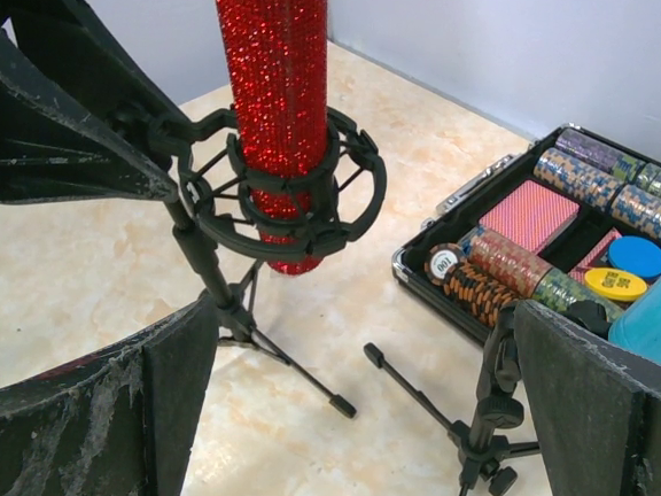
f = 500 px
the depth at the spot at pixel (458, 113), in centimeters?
Approximately 65.4 cm.
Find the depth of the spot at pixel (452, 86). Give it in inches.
Approximately 27.6 in.
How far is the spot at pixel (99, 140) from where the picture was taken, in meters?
Approximately 0.217 m.
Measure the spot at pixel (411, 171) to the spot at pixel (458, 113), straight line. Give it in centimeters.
Approximately 14.0 cm.
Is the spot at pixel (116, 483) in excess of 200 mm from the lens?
No.
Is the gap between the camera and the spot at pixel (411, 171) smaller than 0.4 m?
No.
